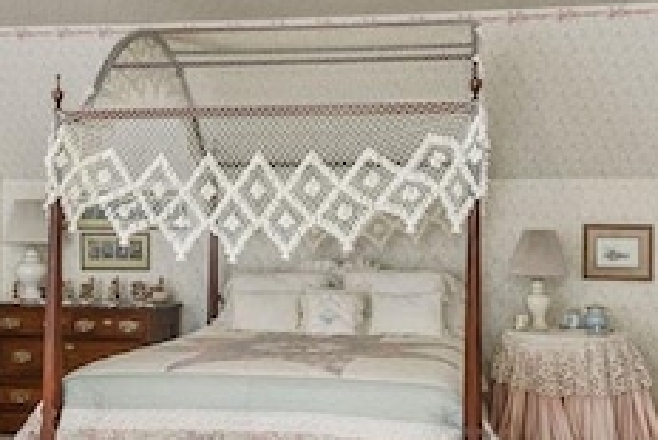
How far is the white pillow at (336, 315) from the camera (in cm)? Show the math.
Endpoints: (300, 312), (365, 312)
True size ≈ 37.7 cm
Size in pixels = 365 − 300 = 65 px
Focal length ≈ 870 px
Distance from the camera = focal length × true size ÷ size in pixels = 870 × 37.7 ÷ 65 = 504.6 cm
